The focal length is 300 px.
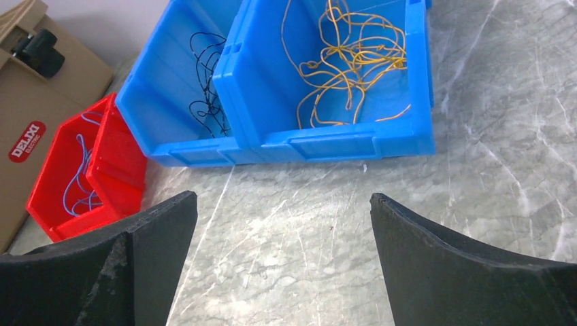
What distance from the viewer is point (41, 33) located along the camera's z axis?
45.3 cm

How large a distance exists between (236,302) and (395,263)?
0.200 m

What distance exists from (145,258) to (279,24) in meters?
0.272

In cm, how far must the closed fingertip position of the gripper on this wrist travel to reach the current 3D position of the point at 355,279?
12.2

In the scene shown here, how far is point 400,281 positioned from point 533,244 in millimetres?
146

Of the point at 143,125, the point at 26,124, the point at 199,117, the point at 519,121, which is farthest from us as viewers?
the point at 26,124

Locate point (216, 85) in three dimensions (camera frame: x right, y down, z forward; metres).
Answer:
(-0.065, -0.064, 0.246)

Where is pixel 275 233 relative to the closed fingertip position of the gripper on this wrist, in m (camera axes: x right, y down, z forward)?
(-0.012, 0.050, 0.132)

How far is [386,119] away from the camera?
273 millimetres

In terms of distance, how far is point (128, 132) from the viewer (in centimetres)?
41.0

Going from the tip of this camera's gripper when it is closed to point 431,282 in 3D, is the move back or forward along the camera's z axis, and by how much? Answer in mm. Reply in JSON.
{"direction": "back", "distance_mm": 66}

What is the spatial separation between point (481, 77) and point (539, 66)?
1.64 inches

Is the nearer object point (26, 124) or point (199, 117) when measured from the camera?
point (199, 117)

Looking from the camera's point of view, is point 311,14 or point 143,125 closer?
point 143,125

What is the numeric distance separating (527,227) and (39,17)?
716mm

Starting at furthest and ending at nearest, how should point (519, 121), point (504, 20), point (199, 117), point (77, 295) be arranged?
point (199, 117) > point (504, 20) > point (519, 121) > point (77, 295)

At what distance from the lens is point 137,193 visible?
388 mm

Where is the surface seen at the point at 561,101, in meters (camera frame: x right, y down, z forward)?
(0.205, -0.046, 0.224)

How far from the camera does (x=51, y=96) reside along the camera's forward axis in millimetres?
527

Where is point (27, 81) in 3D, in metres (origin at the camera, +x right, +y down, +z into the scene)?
(-0.449, -0.135, 0.492)

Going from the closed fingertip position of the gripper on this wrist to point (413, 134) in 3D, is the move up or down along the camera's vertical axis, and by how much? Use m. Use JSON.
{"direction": "up", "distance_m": 0.038}

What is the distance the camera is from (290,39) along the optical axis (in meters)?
0.320

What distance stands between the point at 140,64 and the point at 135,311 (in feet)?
1.017

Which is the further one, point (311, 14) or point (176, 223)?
point (311, 14)

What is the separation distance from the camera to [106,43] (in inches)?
25.50

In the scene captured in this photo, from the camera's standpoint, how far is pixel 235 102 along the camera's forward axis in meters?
0.248

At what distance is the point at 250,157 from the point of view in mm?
290
